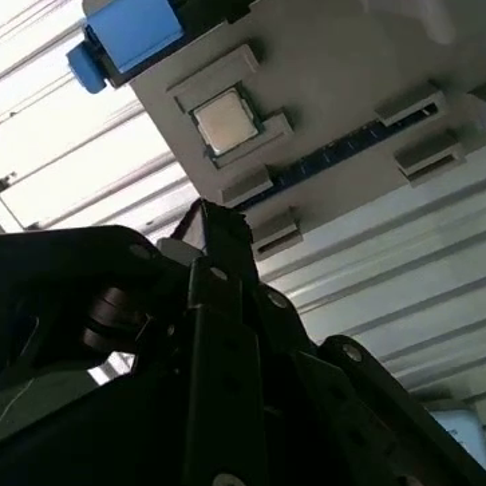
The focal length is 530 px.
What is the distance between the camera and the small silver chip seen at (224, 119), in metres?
0.335 m
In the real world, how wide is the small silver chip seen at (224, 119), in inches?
1.3 in
